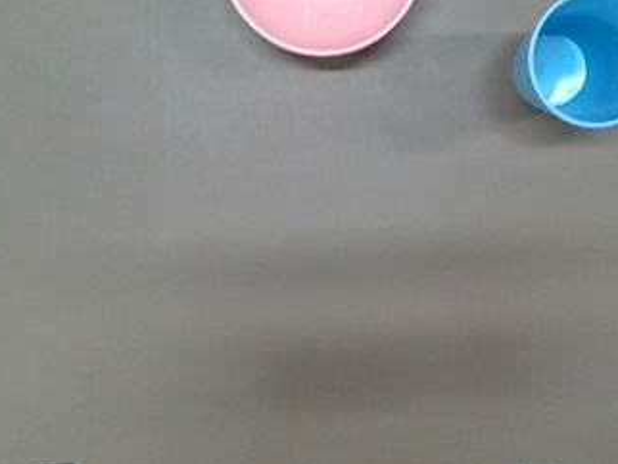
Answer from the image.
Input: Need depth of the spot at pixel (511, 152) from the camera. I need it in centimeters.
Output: It's about 54.6 cm away.
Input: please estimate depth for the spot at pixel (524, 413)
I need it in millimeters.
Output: Depth: 573 mm.
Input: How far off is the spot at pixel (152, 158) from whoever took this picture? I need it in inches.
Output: Its depth is about 22.0 in.
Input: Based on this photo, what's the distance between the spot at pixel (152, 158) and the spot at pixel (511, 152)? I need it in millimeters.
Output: 267 mm
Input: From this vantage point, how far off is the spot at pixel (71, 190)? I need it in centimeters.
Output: It's roughly 56.5 cm from the lens.
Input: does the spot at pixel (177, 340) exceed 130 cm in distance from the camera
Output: no
